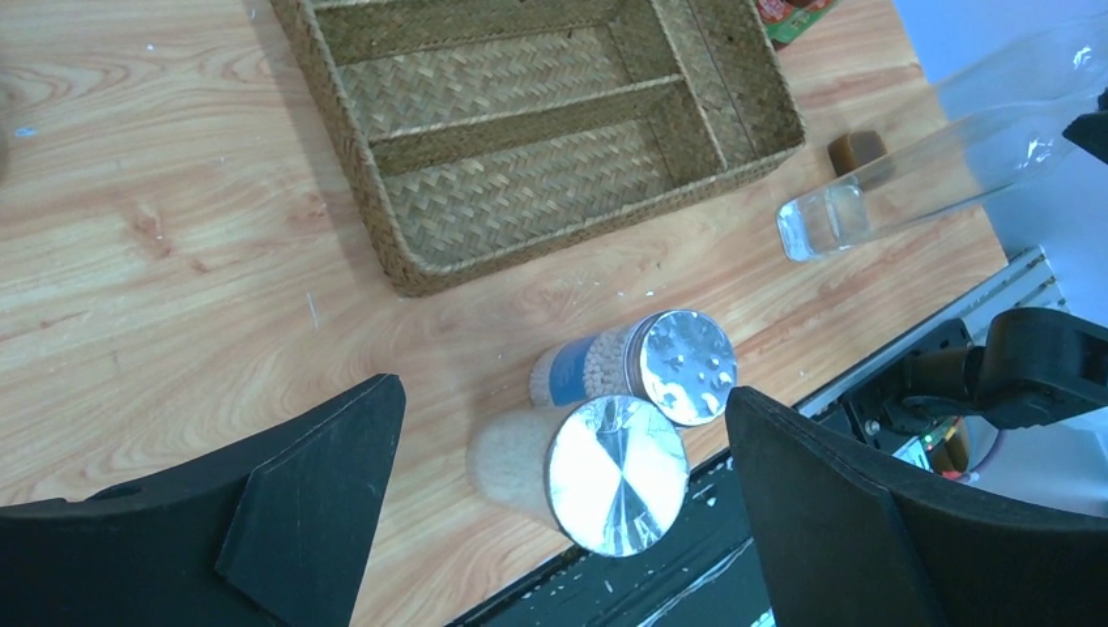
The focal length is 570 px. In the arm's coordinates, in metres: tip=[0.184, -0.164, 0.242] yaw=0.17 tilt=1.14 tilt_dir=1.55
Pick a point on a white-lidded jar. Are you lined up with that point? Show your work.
White-lidded jar: at (583, 464)
Spot straight below the gripper: (422, 423)
Offset right in the image ≈ 0.044 m
Offset up in the image ≈ -0.021 m
Image right, in the arm's axes = (cos(yaw), sin(yaw)) = (cos(0.17), sin(0.17)) = (0.986, 0.169)
Image up, in the arm's axes = (-sin(yaw), cos(yaw)) = (-0.169, 0.986)
Move = offset right · image right + offset up · image up = 0.044 · (0.986, 0.169) + (-0.021) · (-0.169, 0.986) = (0.047, -0.013) m
New position = tip + move = (0.184, -0.164) + (0.047, -0.013) = (0.231, -0.177) m
Length of the move = √(0.047² + (-0.013)²) = 0.049 m
Lined up (within 0.02 m)? 0.049 ≥ 0.02, so no
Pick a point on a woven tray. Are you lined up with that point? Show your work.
Woven tray: at (536, 120)
Spot straight below the gripper: (422, 423)
Offset right in the image ≈ 0.055 m
Offset up in the image ≈ 0.207 m
Image right, in the arm's axes = (cos(yaw), sin(yaw)) = (cos(0.17), sin(0.17)) = (0.986, 0.169)
Image up, in the arm's axes = (-sin(yaw), cos(yaw)) = (-0.169, 0.986)
Move = offset right · image right + offset up · image up = 0.055 · (0.986, 0.169) + 0.207 · (-0.169, 0.986) = (0.019, 0.213) m
New position = tip + move = (0.184, -0.164) + (0.019, 0.213) = (0.203, 0.049) m
Length of the move = √(0.019² + 0.213²) = 0.214 m
Lined up (within 0.02 m)? 0.214 ≥ 0.02, so no
